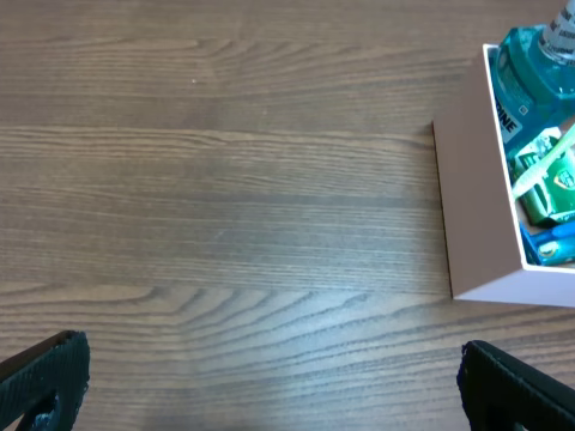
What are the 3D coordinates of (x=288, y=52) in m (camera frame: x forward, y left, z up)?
(0.434, 0.000, 0.182)

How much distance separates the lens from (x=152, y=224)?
13.71 inches

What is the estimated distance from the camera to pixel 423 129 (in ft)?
1.325

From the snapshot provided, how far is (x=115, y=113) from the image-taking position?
391 mm

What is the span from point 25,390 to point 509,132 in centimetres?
33.6

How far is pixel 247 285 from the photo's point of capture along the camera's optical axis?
1.090 ft

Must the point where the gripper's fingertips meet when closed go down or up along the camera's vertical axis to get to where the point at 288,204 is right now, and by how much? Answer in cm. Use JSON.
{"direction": "up", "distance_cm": 4.5}

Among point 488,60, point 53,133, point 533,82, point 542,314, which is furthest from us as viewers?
point 53,133

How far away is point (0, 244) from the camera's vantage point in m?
0.332

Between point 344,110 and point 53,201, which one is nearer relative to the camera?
point 53,201

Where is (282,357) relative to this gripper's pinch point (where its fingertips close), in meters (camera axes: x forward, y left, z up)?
(0.217, 0.000, -0.080)

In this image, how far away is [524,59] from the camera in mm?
273

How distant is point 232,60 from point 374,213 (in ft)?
0.747

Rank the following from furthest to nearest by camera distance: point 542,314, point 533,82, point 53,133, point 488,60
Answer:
point 53,133, point 542,314, point 488,60, point 533,82

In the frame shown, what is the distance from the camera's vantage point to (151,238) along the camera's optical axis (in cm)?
34.3

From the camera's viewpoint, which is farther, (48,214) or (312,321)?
(48,214)

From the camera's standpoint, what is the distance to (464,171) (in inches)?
13.01

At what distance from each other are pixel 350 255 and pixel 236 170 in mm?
134

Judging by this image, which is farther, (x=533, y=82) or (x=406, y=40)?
(x=406, y=40)

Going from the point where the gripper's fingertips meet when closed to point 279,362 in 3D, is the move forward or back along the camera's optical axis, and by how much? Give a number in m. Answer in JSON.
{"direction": "forward", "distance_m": 0.215}

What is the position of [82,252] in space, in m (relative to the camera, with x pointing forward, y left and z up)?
(0.335, 0.181, -0.032)

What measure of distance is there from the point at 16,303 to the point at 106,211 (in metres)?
0.105

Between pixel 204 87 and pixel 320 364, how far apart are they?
0.296 metres

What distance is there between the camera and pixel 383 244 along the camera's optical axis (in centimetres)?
35.4

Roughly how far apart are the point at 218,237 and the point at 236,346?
0.312ft

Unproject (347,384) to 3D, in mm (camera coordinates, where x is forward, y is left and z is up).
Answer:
(307, -47, -134)

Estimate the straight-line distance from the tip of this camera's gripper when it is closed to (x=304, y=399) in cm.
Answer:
23.3
